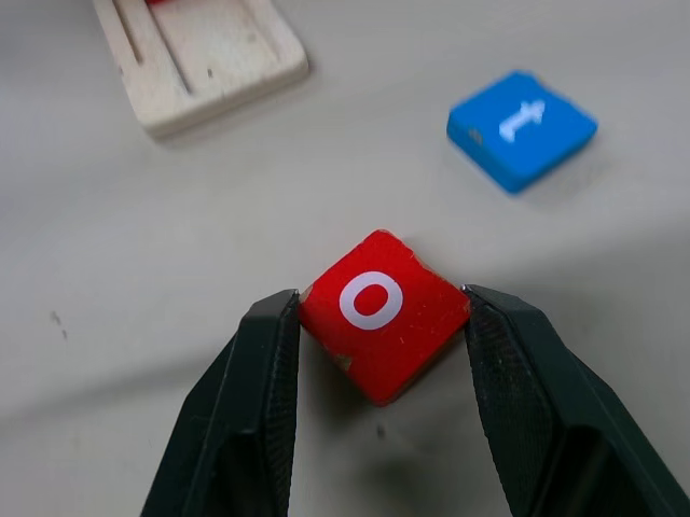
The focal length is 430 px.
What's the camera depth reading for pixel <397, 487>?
roughly 0.091 meters
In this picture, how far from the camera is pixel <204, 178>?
roughly 0.138 meters
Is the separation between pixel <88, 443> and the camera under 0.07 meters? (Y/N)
N
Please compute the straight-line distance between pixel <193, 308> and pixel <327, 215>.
roughly 0.046 meters
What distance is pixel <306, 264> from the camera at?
roughly 0.120 meters
